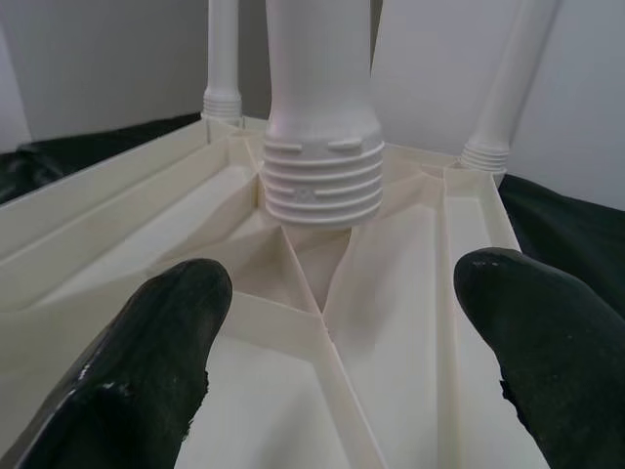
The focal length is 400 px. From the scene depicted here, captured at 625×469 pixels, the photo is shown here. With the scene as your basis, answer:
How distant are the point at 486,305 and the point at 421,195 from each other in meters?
0.32

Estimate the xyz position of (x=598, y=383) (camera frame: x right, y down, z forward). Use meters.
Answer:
(0.045, 0.024, 0.062)

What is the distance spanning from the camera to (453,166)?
43.3cm

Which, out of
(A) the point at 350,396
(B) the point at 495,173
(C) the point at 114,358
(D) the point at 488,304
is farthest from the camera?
(B) the point at 495,173

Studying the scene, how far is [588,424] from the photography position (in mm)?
62

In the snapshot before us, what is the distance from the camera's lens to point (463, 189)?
413 mm

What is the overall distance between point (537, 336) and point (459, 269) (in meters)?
0.03

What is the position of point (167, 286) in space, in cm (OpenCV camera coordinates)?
(-2.8, 1.1, 7.6)

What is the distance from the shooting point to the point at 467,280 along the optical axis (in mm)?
92

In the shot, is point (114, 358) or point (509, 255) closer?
point (114, 358)

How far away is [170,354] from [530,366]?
0.07 meters

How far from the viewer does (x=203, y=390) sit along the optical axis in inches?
3.17

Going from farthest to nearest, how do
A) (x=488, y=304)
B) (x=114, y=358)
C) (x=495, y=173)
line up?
(x=495, y=173), (x=488, y=304), (x=114, y=358)

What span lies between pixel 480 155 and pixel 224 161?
27.5 centimetres

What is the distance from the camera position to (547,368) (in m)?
0.07

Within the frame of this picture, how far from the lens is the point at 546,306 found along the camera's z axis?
0.07 meters

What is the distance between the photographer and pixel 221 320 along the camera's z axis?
3.69 inches

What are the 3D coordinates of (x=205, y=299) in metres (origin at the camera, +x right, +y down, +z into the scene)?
(-0.022, 0.015, 0.082)

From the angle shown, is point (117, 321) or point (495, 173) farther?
point (495, 173)

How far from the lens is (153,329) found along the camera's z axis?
0.213 ft

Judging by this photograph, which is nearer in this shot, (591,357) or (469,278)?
(591,357)
